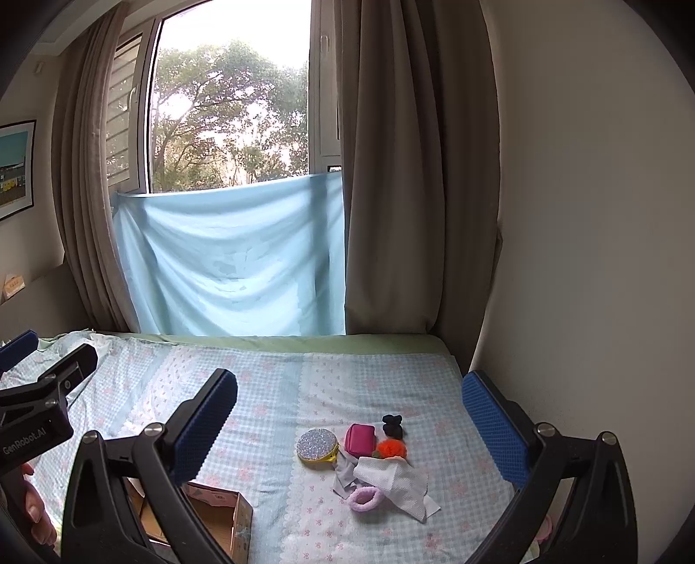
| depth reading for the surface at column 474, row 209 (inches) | 31.5 |
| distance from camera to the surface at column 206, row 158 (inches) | 37.9 |
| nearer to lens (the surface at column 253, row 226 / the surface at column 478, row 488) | surface at column 478, row 488 |
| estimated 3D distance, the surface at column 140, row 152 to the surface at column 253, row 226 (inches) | 30.7 |
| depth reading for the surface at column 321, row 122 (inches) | 36.0 |
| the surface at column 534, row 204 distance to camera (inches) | 23.4 |
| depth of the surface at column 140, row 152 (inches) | 34.5 |
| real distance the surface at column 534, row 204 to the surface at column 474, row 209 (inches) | 9.1 |
